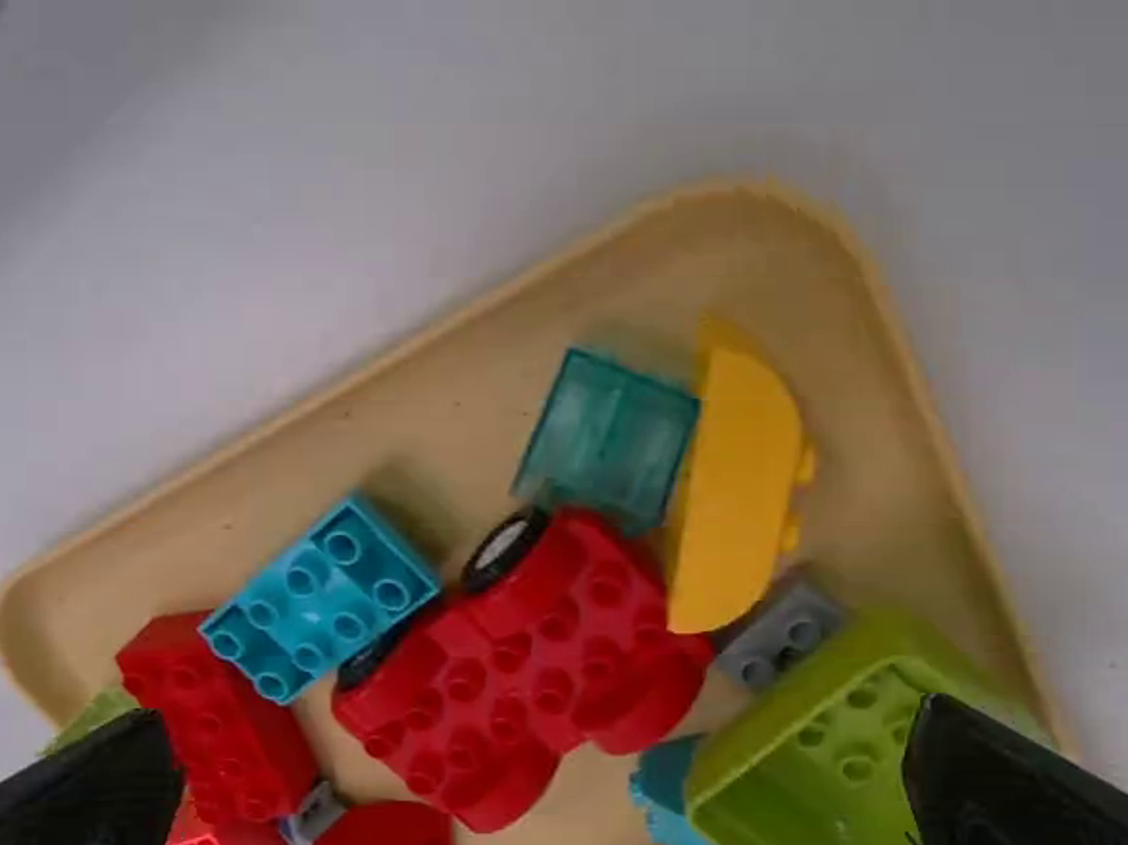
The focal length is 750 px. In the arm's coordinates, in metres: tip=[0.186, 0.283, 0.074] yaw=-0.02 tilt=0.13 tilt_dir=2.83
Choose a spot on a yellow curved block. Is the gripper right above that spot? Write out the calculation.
Yellow curved block: pixel (738, 482)
Where the gripper would land: (582, 476)
Gap right in the picture ≈ 0.032 m
Gap up in the picture ≈ 0.005 m
Picture right, in the arm's axes = (cos(yaw), sin(yaw)) = (cos(-0.02), sin(-0.02)) = (1.000, -0.020)
Picture up, in the arm's axes = (-sin(yaw), cos(yaw)) = (0.020, 1.000)
Move = gap right × picture right + gap up × picture up = 0.032 × (1.000, -0.020) + 0.005 × (0.020, 1.000) = (0.032, 0.004) m
New position = tip + move = (0.186, 0.283) + (0.032, 0.004) = (0.218, 0.287) m
Length of the move = √(0.032² + 0.004²) = 0.032 m
Lined up (within 0.02 m)? 0.032 ≥ 0.02, so no
